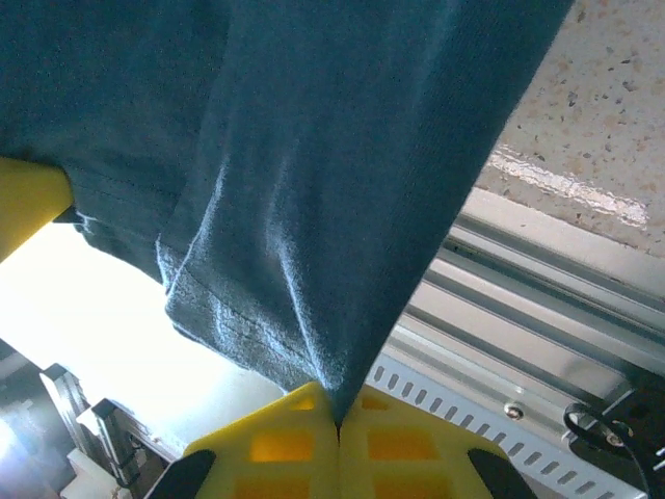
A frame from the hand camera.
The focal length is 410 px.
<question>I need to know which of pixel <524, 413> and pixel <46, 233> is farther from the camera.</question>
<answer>pixel <46, 233></answer>
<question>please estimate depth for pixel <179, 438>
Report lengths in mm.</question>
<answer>569</answer>
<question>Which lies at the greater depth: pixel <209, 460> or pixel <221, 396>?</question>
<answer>pixel <221, 396></answer>
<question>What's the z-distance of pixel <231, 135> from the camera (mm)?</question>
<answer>133</answer>
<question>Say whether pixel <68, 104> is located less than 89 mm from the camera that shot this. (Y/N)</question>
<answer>N</answer>
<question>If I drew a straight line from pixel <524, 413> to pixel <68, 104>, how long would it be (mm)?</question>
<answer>278</answer>
